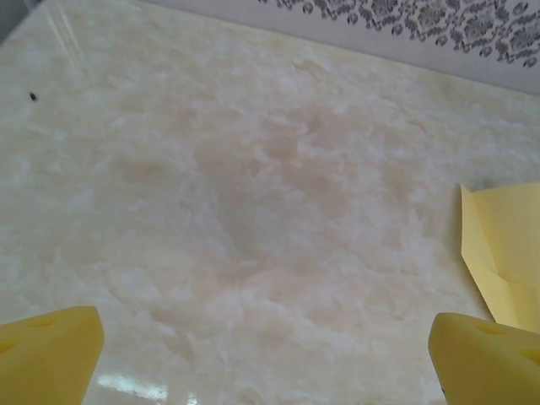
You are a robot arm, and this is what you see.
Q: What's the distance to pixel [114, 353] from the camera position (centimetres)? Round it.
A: 25
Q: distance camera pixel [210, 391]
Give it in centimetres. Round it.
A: 25
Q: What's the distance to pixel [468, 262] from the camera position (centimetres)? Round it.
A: 32
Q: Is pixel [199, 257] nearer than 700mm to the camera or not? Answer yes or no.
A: Yes
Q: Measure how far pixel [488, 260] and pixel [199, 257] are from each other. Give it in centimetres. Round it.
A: 28
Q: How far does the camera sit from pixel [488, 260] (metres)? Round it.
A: 0.33
